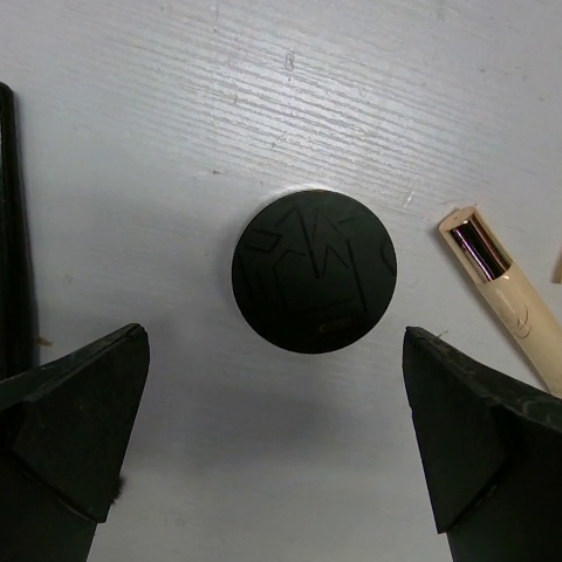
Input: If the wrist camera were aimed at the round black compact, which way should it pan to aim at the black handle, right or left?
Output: Left.
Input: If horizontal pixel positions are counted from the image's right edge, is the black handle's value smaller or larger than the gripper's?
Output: Larger.
